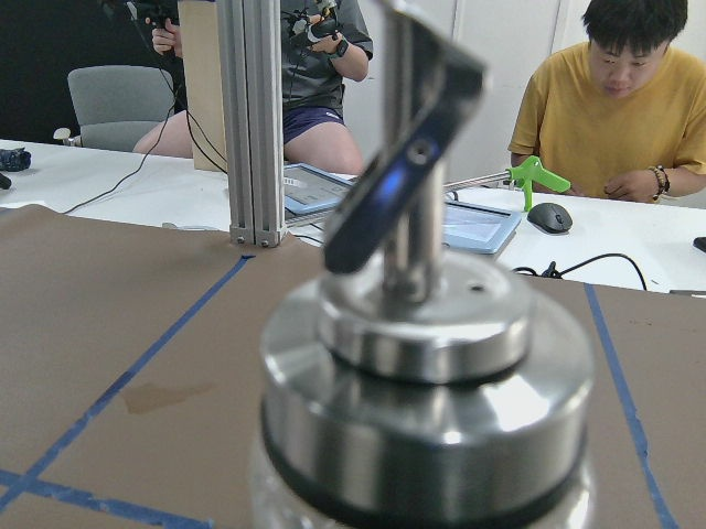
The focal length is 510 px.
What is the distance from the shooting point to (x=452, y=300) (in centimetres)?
14.2

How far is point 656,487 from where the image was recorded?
0.334m

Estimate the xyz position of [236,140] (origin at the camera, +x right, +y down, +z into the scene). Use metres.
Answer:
(-0.136, -0.141, 0.589)

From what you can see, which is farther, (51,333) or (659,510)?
(51,333)

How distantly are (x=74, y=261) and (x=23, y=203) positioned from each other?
1.989 ft

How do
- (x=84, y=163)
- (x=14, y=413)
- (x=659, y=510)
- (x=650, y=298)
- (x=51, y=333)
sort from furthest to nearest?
(x=84, y=163), (x=650, y=298), (x=51, y=333), (x=14, y=413), (x=659, y=510)

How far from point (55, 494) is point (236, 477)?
0.109 meters

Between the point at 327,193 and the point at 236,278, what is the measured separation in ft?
1.736

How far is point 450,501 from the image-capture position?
0.130 metres

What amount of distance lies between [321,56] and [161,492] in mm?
1498

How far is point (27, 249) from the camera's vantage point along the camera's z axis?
626mm

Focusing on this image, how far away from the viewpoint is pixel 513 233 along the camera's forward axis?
961 mm

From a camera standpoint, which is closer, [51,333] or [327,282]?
[327,282]

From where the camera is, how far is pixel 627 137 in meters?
1.222

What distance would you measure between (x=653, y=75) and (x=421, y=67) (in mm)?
1258

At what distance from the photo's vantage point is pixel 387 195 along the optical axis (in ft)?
0.418

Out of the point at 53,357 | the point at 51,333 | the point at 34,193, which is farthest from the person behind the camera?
the point at 34,193

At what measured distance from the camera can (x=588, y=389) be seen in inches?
15.99

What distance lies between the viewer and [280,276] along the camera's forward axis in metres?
0.583

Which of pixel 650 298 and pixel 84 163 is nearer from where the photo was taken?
pixel 650 298

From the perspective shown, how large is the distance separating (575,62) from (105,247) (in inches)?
44.55

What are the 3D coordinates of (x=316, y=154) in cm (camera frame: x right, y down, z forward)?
(-11.0, -31.0, 146.0)

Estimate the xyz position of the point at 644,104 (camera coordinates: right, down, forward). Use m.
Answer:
(0.676, -0.370, 1.184)
